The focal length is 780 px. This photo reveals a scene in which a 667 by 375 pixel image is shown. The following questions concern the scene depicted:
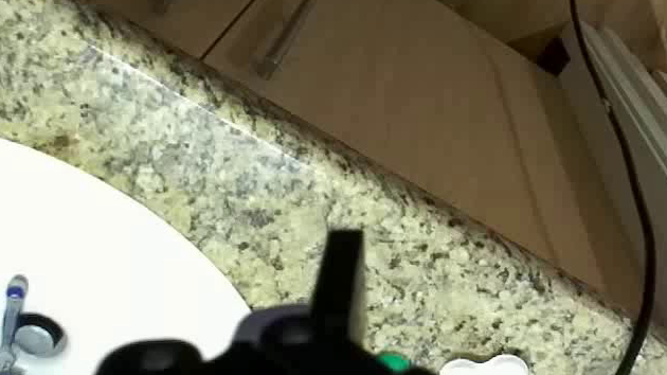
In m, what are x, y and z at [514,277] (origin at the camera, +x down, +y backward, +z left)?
(0.061, -0.522, -0.123)

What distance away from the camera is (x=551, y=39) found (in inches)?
48.45

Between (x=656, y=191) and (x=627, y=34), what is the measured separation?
2.046 feet

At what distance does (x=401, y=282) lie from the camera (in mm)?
534

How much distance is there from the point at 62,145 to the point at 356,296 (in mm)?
427

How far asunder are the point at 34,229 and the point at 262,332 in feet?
1.58

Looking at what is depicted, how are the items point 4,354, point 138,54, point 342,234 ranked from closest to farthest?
point 342,234 < point 138,54 < point 4,354

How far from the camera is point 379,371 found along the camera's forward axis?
10.1 centimetres

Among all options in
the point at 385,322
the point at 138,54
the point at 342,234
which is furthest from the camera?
the point at 385,322

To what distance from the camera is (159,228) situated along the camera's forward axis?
54.1 centimetres

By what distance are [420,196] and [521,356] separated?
0.15m

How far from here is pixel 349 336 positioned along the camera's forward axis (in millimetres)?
120

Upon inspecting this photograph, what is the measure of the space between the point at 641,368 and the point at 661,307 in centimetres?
5.9

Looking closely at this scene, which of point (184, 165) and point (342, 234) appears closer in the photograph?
point (342, 234)

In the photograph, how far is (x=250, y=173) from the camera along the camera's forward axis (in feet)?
1.68

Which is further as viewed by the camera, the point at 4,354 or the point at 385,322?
the point at 4,354

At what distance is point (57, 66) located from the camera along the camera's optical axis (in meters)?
0.49

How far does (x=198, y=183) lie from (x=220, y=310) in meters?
0.11

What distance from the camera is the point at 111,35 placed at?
0.48 m

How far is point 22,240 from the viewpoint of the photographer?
57.2 cm

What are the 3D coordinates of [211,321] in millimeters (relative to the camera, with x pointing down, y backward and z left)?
(97, -583, 87)

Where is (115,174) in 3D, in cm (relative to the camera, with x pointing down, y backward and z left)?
(-0.9, -52.4, 13.8)

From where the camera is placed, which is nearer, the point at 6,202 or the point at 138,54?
the point at 138,54
